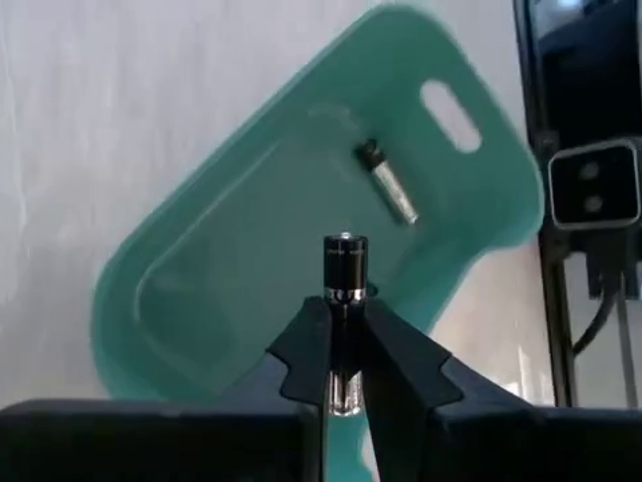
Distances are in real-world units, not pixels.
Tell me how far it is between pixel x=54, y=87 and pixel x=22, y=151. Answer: 2.5 centimetres
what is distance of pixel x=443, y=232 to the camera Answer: 20.7 centimetres
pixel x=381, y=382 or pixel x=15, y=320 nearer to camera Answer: pixel x=381, y=382
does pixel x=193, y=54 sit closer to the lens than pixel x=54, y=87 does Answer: no
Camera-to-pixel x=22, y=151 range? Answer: 13.7 centimetres
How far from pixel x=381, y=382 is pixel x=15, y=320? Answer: 12.5 centimetres
